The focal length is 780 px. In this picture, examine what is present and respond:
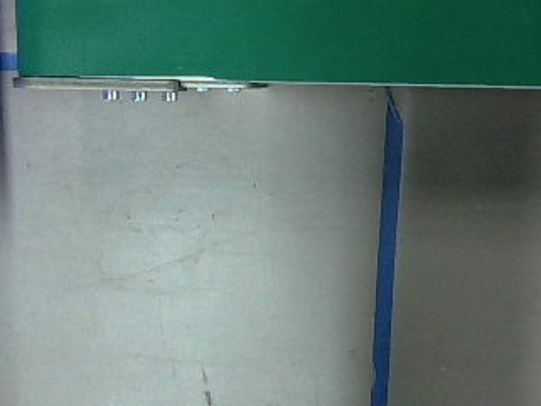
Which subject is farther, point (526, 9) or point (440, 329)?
point (440, 329)

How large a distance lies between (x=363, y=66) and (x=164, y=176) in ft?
0.474

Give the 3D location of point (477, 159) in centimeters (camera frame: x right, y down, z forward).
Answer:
(11.8, -2.5, 43.8)

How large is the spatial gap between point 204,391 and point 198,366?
0.016 metres

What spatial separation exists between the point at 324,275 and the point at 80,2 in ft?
0.651

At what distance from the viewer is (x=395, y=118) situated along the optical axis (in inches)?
17.26

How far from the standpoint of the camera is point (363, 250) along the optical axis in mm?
450

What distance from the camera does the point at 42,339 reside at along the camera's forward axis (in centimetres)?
47.1

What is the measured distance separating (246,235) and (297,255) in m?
0.032

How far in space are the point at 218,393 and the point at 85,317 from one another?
0.091 metres

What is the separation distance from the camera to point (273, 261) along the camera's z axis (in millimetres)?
455

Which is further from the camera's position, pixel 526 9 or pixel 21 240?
pixel 21 240

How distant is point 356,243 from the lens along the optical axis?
449 mm

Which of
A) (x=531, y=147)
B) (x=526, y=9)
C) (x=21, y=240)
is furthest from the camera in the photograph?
(x=21, y=240)

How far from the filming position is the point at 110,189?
456 mm

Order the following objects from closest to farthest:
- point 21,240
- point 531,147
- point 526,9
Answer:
point 526,9 → point 531,147 → point 21,240

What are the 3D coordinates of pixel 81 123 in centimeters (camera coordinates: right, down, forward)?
(-10.7, -4.5, 45.2)

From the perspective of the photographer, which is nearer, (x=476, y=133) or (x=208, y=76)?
(x=208, y=76)

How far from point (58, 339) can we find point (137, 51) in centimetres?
19.2

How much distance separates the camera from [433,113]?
1.431 ft

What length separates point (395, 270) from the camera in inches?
17.70

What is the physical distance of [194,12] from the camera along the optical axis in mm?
368

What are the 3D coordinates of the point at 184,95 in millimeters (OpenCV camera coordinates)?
(-48, -61, 446)
